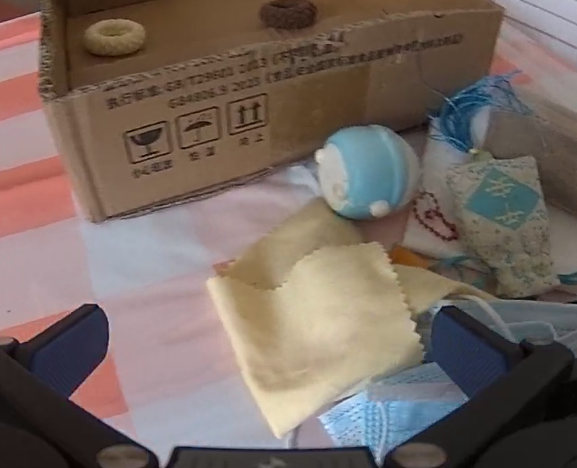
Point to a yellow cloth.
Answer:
(325,312)

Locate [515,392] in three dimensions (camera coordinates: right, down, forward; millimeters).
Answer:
(39, 28, 78)

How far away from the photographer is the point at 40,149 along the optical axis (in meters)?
0.280

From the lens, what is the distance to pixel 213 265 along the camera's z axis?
0.763ft

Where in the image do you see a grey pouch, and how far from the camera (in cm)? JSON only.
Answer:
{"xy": [559, 156], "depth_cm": 23.9}

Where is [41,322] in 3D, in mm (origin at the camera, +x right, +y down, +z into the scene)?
(-110, 42, 205)

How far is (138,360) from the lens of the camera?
199mm

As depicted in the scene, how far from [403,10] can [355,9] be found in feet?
0.152

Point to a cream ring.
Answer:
[115,38]

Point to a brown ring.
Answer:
(289, 12)

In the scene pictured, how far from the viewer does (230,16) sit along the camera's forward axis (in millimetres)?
376

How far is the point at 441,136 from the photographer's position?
274 mm

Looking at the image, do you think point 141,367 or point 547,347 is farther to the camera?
point 141,367

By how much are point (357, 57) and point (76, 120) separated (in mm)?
135

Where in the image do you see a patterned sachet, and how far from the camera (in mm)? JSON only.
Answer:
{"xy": [504, 220], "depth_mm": 218}

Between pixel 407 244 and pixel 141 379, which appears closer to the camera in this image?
pixel 141 379

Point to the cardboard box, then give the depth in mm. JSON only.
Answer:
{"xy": [250, 122], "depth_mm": 236}

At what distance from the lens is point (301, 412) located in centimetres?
17.3

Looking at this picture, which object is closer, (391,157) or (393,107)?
(391,157)

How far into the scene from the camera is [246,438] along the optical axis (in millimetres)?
179

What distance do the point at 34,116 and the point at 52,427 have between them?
292 mm

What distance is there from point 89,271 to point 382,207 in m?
0.140

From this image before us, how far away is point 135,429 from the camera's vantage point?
178 millimetres
